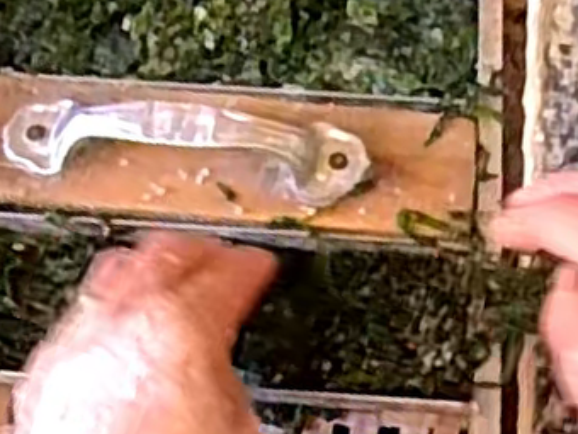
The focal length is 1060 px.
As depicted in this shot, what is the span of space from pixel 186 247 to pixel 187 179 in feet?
0.225

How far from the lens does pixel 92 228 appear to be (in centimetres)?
43.6

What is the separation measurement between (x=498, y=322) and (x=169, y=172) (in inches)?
5.63

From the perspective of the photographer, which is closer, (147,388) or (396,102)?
(147,388)

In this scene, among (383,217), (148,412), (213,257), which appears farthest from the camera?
(383,217)

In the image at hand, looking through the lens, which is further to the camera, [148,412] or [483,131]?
[483,131]

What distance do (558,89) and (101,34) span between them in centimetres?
20.1

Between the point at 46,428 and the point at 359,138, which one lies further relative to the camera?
the point at 359,138

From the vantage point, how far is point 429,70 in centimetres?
45.7

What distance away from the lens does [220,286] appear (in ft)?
1.164

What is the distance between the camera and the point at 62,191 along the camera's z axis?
0.430m

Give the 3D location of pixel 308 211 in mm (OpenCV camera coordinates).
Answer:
(8, -2, 418)

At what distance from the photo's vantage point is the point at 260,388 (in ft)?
1.320

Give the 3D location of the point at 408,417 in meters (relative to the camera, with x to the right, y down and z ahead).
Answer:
(0.048, 0.080, 0.420)

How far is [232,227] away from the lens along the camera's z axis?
420 millimetres

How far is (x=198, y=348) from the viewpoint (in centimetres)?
32.3

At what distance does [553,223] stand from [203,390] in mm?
121

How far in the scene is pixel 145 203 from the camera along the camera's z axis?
42.7 centimetres

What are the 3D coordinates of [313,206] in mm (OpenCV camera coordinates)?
(10, -4, 418)

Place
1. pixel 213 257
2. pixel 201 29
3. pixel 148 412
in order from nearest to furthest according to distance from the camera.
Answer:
pixel 148 412 < pixel 213 257 < pixel 201 29

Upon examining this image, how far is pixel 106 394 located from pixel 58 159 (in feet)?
0.463

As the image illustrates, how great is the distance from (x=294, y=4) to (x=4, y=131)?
138mm

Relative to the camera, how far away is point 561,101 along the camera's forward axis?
0.434m
